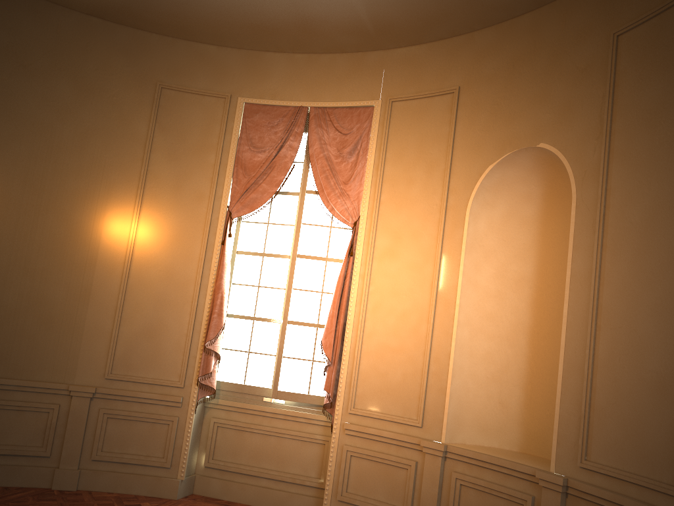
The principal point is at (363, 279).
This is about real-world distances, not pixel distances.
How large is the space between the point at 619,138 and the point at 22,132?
4.86m

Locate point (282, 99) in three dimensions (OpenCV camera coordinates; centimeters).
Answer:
(-78, -174, 562)

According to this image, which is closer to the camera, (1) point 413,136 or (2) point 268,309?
(1) point 413,136

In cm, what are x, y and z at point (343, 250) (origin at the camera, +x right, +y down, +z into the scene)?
(-19, -28, 544)

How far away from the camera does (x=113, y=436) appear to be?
5204 millimetres

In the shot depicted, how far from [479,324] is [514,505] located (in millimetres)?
1367

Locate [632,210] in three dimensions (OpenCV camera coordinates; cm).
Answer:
(161, -42, 351)

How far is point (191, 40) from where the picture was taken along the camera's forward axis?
568 centimetres

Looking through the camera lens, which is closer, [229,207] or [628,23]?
[628,23]

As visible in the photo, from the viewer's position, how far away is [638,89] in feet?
11.9

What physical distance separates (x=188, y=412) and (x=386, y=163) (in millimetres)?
2859

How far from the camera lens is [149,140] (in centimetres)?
550

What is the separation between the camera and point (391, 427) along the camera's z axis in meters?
4.72

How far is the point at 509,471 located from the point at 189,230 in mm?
3509

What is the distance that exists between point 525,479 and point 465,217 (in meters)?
1.99

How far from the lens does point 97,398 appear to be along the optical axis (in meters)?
5.21

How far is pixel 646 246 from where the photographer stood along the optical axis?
3.37m

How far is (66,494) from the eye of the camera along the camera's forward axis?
491 cm

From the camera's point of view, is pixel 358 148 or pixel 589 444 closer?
pixel 589 444

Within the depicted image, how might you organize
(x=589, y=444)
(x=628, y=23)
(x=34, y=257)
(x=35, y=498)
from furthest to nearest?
(x=34, y=257), (x=35, y=498), (x=628, y=23), (x=589, y=444)

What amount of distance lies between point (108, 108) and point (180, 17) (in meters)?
1.07

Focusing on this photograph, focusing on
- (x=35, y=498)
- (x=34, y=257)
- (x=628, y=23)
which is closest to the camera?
(x=628, y=23)

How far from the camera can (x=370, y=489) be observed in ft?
15.5
